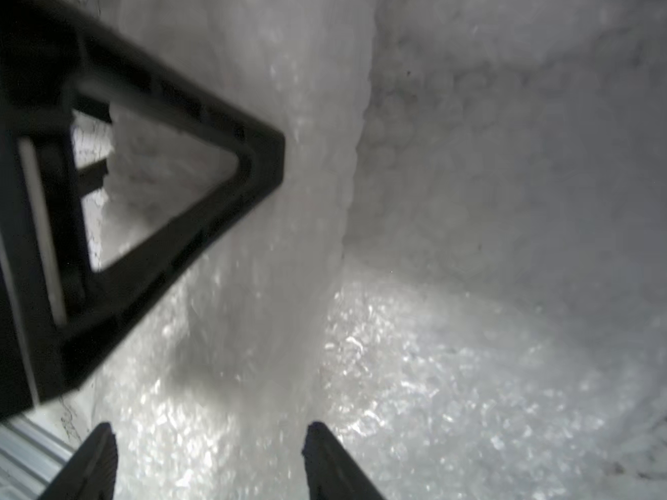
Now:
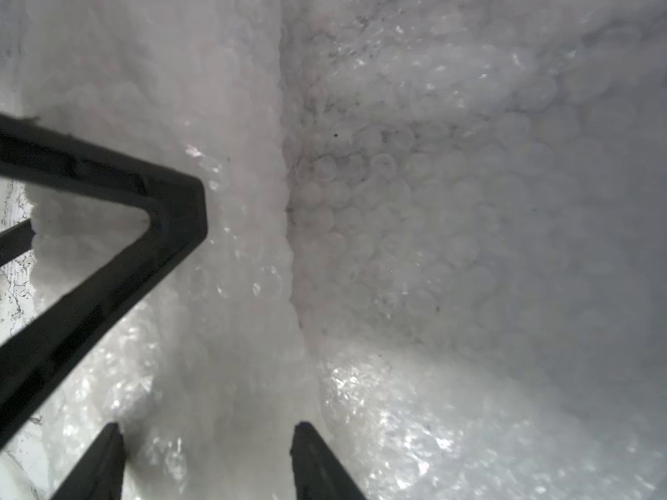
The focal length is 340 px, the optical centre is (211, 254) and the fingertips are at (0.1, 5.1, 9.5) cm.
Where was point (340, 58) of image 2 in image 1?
out of view
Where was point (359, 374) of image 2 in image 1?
[393, 303]
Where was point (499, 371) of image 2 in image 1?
[522, 305]
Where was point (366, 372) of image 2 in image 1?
[400, 301]
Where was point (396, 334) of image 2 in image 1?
[434, 269]
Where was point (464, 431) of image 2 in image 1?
[481, 355]
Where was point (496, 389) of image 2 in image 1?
[516, 320]
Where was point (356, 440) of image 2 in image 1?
[382, 358]
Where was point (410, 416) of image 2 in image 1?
[435, 341]
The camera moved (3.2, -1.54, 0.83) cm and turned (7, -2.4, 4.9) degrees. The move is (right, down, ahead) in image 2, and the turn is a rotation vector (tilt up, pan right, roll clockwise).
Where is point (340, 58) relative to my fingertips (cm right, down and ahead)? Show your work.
Match in image 1: out of view, so can't triangulate
Estimated depth ≈ 13.5 cm
Right of the camera ≈ 5.1 cm
Down from the camera ≈ -7.3 cm
From the fingertips = (right, down, depth) - fingertips = (5.1, -7.3, 13.5) - (0.1, 5.1, 9.5) = (5.0, -12.4, 4.0) cm
Would closing now pinch that exact spot? no
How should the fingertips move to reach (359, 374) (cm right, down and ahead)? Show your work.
Match in image 1: (393, 303)
Lens distortion: small
Corrected for the turn = (393, 303) rotated by (-7, 2.4, -4.9) degrees = (422, 331)
Parallax in x = 422 - 359 = 63 px
Pixels from centre = 422 - 211 = 211 px
Depth = (focal length · move right - pixels from centre · move ahead) / parallax = (340 · 3.2 - 211 · 0.83) / 63 = (1088 - 175.13) / 63 = 912.87 / 63 = 14.5 cm
Right of the camera ≈ 6.3 cm
Down from the camera ≈ 4.8 cm
From the fingertips = (right, down, depth) - fingertips = (6.3, 4.8, 14.5) - (0.1, 5.1, 9.5) = (6.2, -0.3, 5.0) cm
Would closing now pinch that exact spot? no
